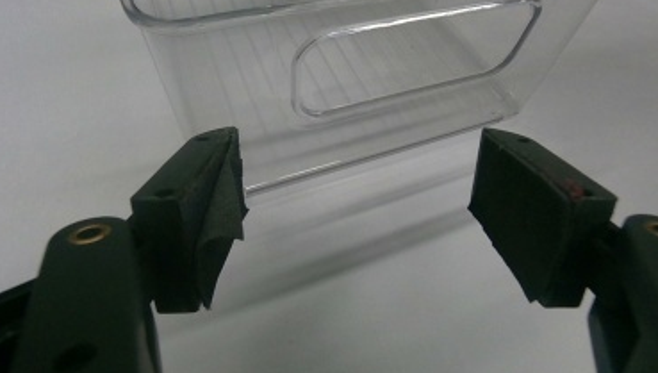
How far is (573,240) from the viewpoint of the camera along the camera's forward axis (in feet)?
0.247

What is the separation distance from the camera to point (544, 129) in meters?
0.187

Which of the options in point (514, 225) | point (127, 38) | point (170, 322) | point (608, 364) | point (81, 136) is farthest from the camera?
point (127, 38)

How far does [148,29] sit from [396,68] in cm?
14.0

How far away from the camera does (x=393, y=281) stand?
0.142m

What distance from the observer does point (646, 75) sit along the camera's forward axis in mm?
215

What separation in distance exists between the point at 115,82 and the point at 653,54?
0.301 metres

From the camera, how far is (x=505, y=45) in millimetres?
181

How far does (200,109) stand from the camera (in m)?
0.107

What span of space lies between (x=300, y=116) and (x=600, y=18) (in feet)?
0.765

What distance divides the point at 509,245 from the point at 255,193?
9.7 cm

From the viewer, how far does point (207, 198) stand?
8.5 centimetres

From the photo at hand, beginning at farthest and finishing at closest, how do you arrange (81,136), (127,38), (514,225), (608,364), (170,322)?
(127,38) → (81,136) → (170,322) → (514,225) → (608,364)

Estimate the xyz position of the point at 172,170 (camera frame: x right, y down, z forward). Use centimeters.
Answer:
(-3.4, -0.3, 8.4)

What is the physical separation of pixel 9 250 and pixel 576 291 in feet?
0.566

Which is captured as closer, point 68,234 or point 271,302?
point 68,234

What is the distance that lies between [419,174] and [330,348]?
81 mm

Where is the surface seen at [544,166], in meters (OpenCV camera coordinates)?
(0.048, -0.004, 0.084)

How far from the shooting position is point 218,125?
0.379ft

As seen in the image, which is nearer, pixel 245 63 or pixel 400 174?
pixel 245 63

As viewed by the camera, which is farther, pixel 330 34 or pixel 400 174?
pixel 400 174

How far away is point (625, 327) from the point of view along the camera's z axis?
2.63 inches

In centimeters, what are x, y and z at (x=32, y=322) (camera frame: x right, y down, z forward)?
(-4.3, 2.0, 5.7)
